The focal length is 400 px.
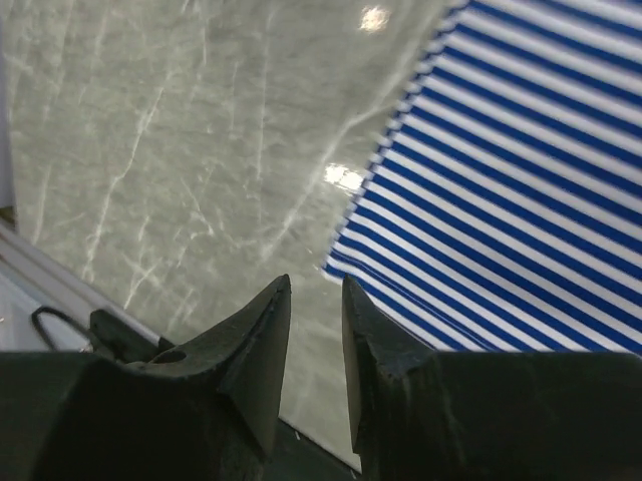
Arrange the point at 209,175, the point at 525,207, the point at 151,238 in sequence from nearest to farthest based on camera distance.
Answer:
the point at 525,207, the point at 209,175, the point at 151,238

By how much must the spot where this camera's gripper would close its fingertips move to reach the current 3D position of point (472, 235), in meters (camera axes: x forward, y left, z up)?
(0.043, -0.076, 0.020)

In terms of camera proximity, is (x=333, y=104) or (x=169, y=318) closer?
(x=333, y=104)

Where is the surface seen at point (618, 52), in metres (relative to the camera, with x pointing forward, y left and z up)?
(0.149, -0.111, 0.071)

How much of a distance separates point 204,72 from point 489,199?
18.5 cm

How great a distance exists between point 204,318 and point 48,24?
25.8 centimetres

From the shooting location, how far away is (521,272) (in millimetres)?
186

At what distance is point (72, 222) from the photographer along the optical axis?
1.179 feet

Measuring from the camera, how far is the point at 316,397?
0.886 ft

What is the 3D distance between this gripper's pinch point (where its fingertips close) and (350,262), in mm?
82

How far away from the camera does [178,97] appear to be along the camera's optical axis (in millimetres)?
260

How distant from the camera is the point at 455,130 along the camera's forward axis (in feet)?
0.603

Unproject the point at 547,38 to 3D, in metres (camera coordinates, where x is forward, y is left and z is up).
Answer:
(0.158, -0.089, 0.082)

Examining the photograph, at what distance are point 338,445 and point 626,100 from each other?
0.256m

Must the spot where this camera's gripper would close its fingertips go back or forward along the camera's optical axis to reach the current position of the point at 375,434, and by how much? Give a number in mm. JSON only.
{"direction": "back", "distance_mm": 90}

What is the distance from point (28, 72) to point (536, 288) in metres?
0.418

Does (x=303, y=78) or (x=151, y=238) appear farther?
(x=151, y=238)

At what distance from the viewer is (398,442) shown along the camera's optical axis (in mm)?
50

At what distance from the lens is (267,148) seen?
237 mm

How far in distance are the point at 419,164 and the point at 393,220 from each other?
0.107ft

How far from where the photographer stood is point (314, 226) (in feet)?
0.771

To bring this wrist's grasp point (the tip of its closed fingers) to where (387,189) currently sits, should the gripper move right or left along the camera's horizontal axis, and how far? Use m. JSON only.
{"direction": "right", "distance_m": 0.036}

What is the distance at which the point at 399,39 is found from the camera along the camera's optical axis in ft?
0.608

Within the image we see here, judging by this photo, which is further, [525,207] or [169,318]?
[169,318]

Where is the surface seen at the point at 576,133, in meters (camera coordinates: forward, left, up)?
(0.162, -0.103, 0.044)

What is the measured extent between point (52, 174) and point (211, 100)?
0.209m

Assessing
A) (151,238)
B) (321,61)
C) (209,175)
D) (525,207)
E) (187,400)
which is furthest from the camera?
(151,238)
